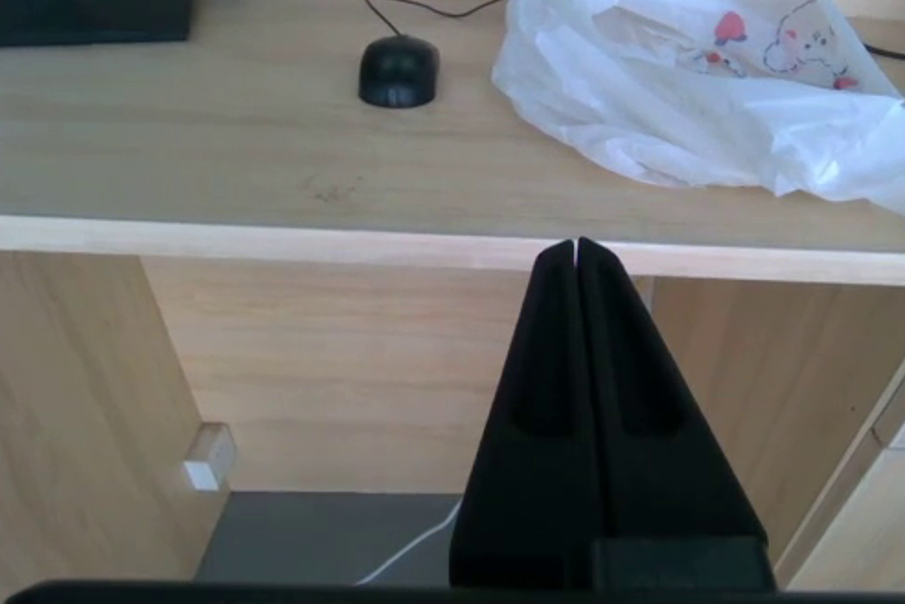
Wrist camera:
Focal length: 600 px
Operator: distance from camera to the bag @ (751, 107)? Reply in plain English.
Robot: In this image, the depth of the bag @ (751, 107) is roughly 244 millimetres.
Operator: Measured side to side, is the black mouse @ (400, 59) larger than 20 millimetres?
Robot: Yep
